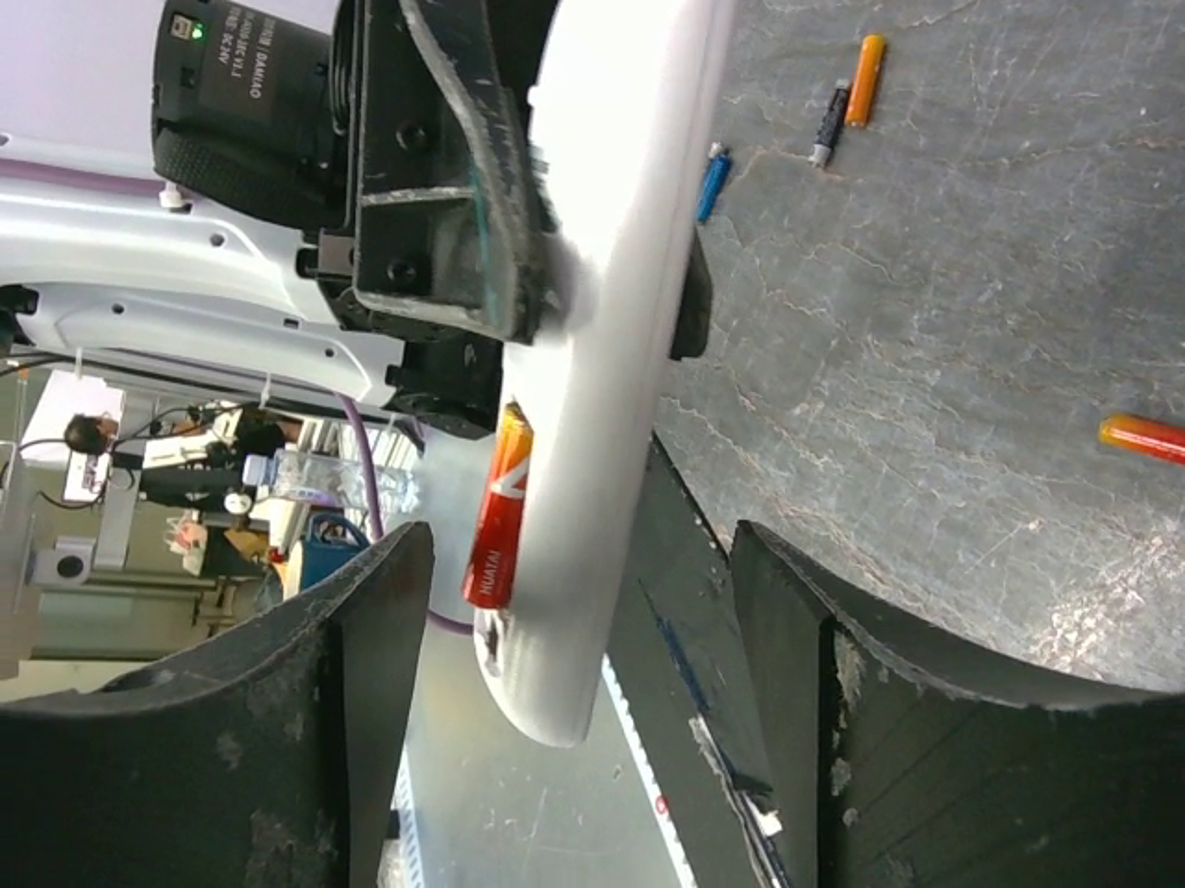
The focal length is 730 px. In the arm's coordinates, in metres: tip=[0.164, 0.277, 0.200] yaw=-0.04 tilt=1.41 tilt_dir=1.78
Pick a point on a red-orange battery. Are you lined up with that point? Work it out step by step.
Red-orange battery: pixel (497, 509)
Spot straight below the gripper: (578, 533)
Gap right in the picture ≈ 0.000 m
Gap up in the picture ≈ 0.002 m
Picture right, in the arm's axes = (cos(yaw), sin(yaw)) = (cos(-0.04), sin(-0.04)) = (0.999, -0.040)
Picture up, in the arm's axes = (-sin(yaw), cos(yaw)) = (0.040, 0.999)
Move = gap right * picture right + gap up * picture up = 0.000 * (0.999, -0.040) + 0.002 * (0.040, 0.999) = (0.000, 0.002) m
New position = tip + move = (0.164, 0.277) + (0.000, 0.002) = (0.164, 0.279) m
Length of the move = sqrt(0.000^2 + 0.002^2) = 0.002 m
Lined up (within 0.02 m)? 0.002 < 0.02, so yes
